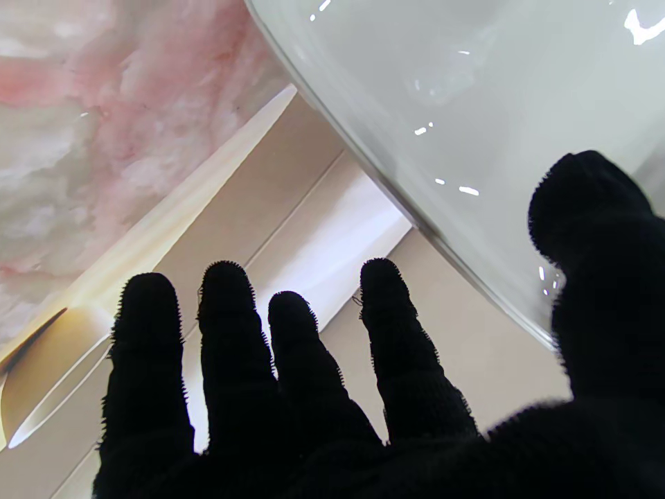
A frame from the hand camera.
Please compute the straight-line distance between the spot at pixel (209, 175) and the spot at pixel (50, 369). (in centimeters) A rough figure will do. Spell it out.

Twenty-one centimetres.

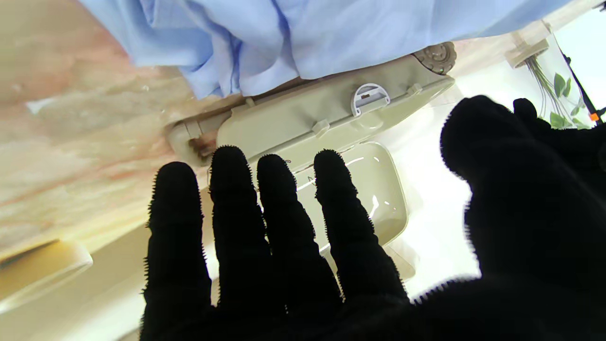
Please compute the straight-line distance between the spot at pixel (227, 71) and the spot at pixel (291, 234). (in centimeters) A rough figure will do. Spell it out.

Eight centimetres.

